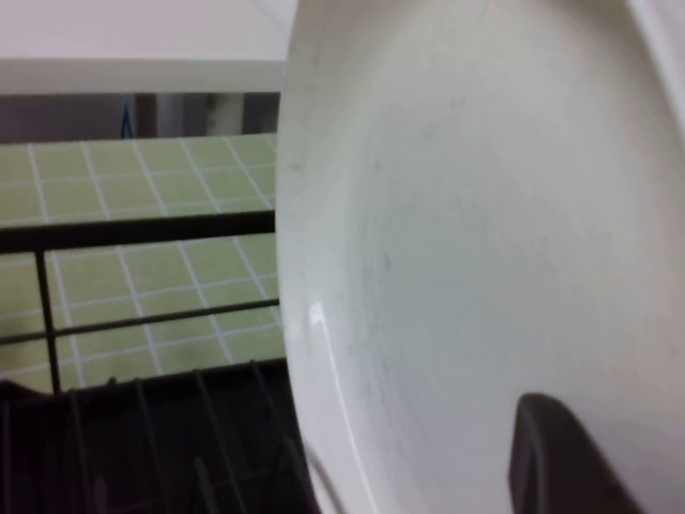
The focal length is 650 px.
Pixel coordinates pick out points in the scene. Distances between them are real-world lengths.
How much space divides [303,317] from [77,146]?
1.020 ft

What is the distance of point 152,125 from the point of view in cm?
72.7

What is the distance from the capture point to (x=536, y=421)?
0.104 meters

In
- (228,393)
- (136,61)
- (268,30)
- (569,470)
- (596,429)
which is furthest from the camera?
(268,30)

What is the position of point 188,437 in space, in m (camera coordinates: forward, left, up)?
(0.297, 0.069, -0.076)

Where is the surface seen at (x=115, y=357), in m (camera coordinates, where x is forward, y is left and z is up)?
(0.328, 0.113, -0.043)

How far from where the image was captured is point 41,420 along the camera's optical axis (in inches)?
11.58

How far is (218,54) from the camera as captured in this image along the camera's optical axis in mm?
655

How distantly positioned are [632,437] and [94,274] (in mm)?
322

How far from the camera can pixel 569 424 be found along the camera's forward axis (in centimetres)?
10.5

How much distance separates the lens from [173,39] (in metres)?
0.667

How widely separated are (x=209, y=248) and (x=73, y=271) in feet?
0.257

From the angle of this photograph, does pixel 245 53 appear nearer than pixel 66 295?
No

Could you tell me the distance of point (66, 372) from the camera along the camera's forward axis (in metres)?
0.318

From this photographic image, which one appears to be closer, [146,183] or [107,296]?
[107,296]

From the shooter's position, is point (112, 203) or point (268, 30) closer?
point (112, 203)

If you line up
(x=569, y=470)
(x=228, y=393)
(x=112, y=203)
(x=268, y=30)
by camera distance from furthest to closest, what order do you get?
(x=268, y=30) > (x=112, y=203) > (x=228, y=393) > (x=569, y=470)

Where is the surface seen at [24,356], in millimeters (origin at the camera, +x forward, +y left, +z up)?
(325, 157, -42)

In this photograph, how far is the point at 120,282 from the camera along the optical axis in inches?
14.57

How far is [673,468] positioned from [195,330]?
0.279 metres

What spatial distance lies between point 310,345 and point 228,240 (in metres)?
0.191

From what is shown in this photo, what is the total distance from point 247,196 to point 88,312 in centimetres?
14.4

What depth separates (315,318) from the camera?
0.238 metres
